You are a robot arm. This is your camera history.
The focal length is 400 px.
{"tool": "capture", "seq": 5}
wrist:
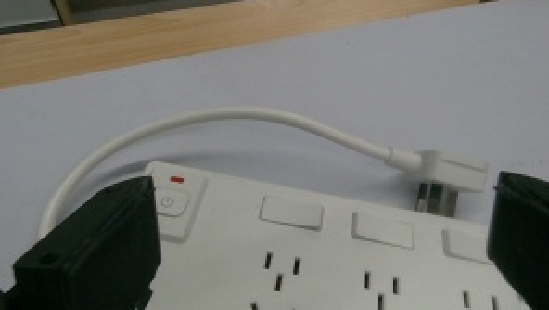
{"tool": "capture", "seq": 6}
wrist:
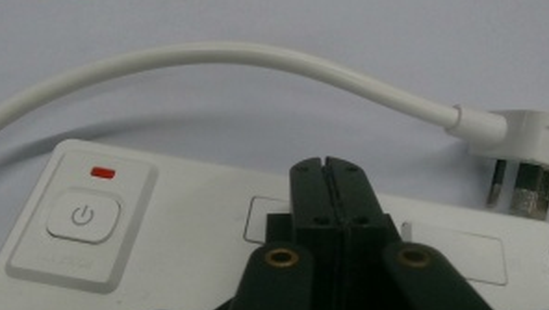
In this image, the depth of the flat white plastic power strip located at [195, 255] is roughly 11 cm.
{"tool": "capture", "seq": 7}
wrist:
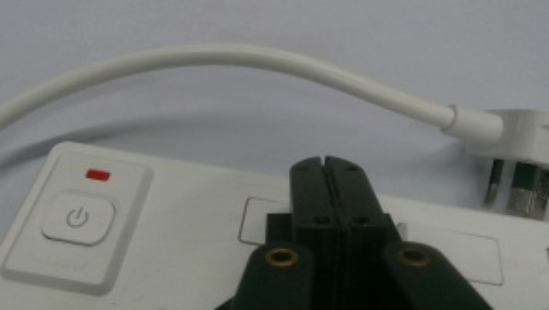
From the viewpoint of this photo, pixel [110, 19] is 19 cm away.
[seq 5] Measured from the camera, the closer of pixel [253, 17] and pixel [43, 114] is pixel [43, 114].
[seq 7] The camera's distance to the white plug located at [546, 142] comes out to 12 cm.
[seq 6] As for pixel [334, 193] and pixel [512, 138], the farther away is pixel [512, 138].
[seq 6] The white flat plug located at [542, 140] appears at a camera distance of 12 cm.
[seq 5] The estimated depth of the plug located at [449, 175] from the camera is 21 cm.
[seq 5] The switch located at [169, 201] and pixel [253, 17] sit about 25 cm from each other.
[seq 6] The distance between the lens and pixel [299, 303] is 6 cm.
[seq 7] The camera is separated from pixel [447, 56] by 19 cm.
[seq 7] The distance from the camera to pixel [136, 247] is 11 cm.
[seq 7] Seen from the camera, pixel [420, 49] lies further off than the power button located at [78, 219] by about 8 cm.
